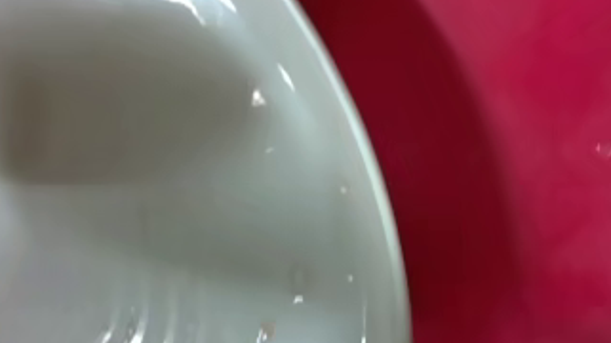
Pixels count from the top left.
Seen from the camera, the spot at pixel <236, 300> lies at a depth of 4.8 inches.
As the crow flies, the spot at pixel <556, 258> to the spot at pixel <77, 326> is 4.0 inches.
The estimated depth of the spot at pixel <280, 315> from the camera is 4.6 inches.
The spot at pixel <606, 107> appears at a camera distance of 3.6 inches.
